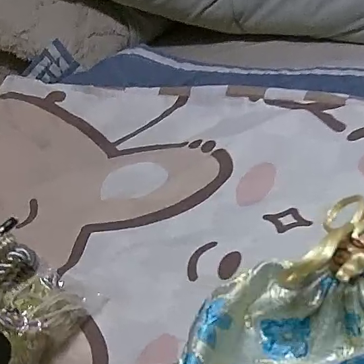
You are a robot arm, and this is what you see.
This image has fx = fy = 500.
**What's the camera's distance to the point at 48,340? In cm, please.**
32.7 cm or so.

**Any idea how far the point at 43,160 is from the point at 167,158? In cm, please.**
My estimate is 15.3 cm.

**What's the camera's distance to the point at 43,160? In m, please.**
Close to 0.534 m.

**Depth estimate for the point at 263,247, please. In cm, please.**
The point at 263,247 sits about 35.8 cm away.

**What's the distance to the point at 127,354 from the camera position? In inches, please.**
I'd say 12.8 in.

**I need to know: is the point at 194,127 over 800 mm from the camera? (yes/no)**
No

